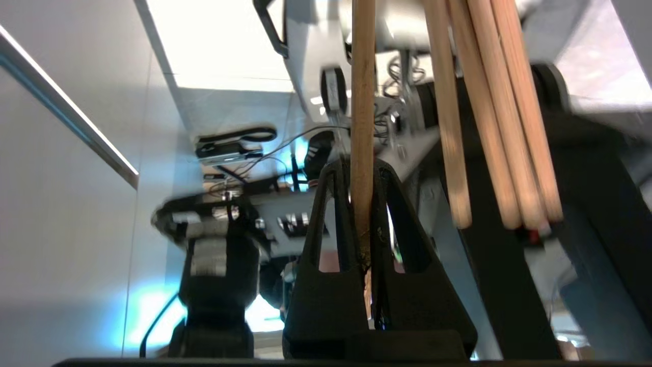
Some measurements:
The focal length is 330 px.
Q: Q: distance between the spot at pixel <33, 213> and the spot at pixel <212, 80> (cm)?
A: The distance of the spot at pixel <33, 213> from the spot at pixel <212, 80> is about 77.5 centimetres.
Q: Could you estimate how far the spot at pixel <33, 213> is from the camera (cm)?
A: Looking through the camera, the spot at pixel <33, 213> is about 34.3 centimetres away.
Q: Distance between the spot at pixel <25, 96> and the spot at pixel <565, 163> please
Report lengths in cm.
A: Measured in 3D, the distance from the spot at pixel <25, 96> to the spot at pixel <565, 163> is 53.2 centimetres.
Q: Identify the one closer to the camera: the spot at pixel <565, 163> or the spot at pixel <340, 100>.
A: Weighing the spot at pixel <565, 163> against the spot at pixel <340, 100> for camera distance, the nearer is the spot at pixel <565, 163>.
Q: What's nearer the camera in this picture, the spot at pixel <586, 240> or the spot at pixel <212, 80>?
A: Looking at the spot at pixel <586, 240> and the spot at pixel <212, 80>, what sits nearer the lens is the spot at pixel <586, 240>.
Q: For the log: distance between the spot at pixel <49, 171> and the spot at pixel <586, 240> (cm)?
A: Straight-line distance, the spot at pixel <49, 171> to the spot at pixel <586, 240>: 54.6 centimetres.
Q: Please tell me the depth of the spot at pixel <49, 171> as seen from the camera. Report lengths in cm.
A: The spot at pixel <49, 171> is at a depth of 37.1 centimetres.
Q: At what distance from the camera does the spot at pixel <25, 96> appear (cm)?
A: The estimated depth of the spot at pixel <25, 96> from the camera is 33.8 centimetres.
